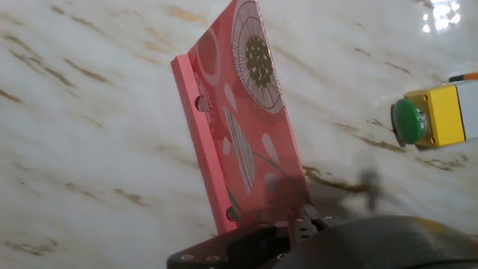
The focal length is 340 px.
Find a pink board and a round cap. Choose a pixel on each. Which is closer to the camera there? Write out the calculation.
Pink board: at (240, 101), depth ≈ 34.3 cm
Round cap: at (405, 116), depth ≈ 43.6 cm
Compare the depths: 34.3 < 43.6
Closer to the camera: pink board
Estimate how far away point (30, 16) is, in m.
0.461
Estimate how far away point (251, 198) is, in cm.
38.8
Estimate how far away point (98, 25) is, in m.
0.463
